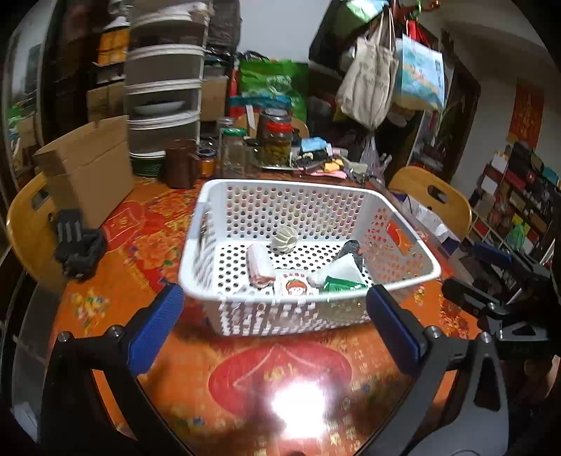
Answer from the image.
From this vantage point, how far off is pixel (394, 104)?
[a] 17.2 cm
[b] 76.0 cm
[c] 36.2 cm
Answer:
b
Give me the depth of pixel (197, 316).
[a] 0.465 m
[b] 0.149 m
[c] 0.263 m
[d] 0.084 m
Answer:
c
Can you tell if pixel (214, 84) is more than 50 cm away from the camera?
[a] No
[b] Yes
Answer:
b
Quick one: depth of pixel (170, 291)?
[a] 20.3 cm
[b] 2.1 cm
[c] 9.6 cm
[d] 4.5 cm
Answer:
c
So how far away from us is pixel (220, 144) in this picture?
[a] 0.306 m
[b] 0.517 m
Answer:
b
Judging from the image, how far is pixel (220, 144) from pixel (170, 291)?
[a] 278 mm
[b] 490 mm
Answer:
b
